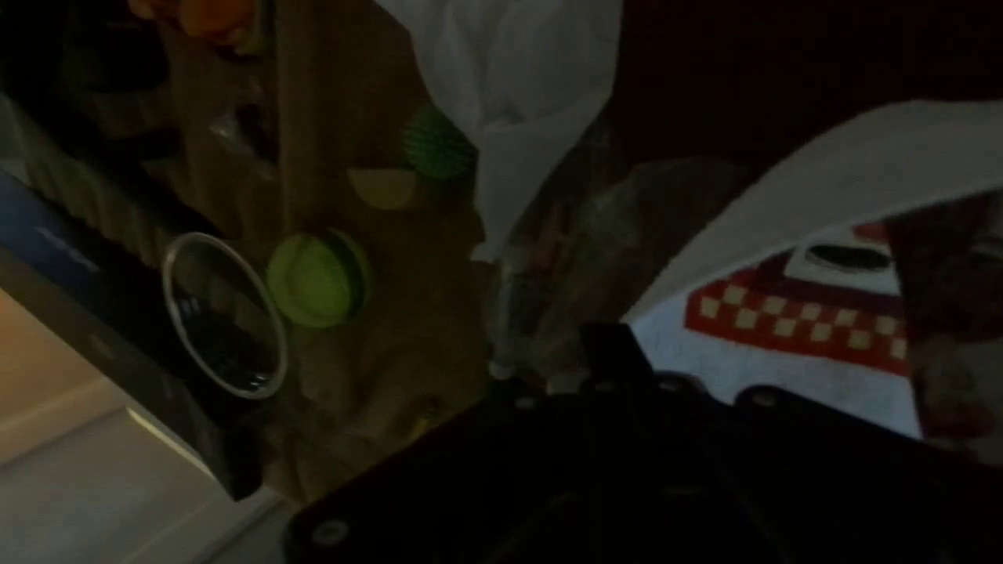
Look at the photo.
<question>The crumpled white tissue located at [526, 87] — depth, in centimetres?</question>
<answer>The crumpled white tissue located at [526, 87] sits about 25.1 cm away.</answer>
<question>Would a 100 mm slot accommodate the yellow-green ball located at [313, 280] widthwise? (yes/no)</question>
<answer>Yes.</answer>
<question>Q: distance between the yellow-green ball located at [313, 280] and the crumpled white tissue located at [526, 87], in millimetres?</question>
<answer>Close to 174 mm.</answer>
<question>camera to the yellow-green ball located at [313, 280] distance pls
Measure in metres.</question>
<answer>Its depth is about 0.341 m.</answer>
